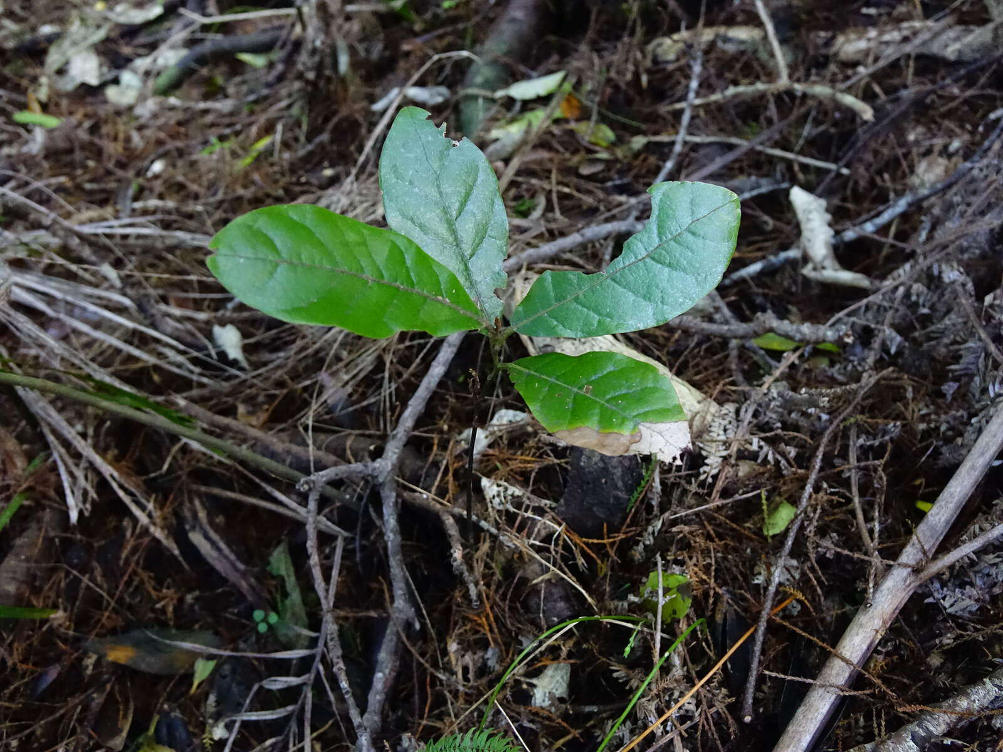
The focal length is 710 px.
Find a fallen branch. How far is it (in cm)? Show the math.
Location: (790, 543)
Endpoints: (742, 717), (872, 377)
Apparent span = sqrt((872 - 742)^2 + (717 - 377)^2) = 364 px
Real span ≈ 15.4 cm
Depth = focal length * real span / apparent span = 710 * 15.4 / 364 = 30.0 cm
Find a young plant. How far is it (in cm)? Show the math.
Location: (469, 276)
Endpoints: (220, 232), (681, 312)
Apparent span = sqrt((681 - 220)^2 + (312 - 232)^2) = 468 px
Real span ≈ 16.3 cm
Depth = focal length * real span / apparent span = 710 * 16.3 / 468 = 24.7 cm
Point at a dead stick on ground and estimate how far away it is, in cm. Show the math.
Location: (392, 531)
Endpoints: (371, 732), (449, 335)
Apparent span = sqrt((449 - 371)^2 + (732 - 335)^2) = 405 px
Real span ≈ 19.4 cm
Depth = focal length * real span / apparent span = 710 * 19.4 / 405 = 34.0 cm
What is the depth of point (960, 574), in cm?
28.5
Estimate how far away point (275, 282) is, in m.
0.224
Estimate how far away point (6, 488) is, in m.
0.391
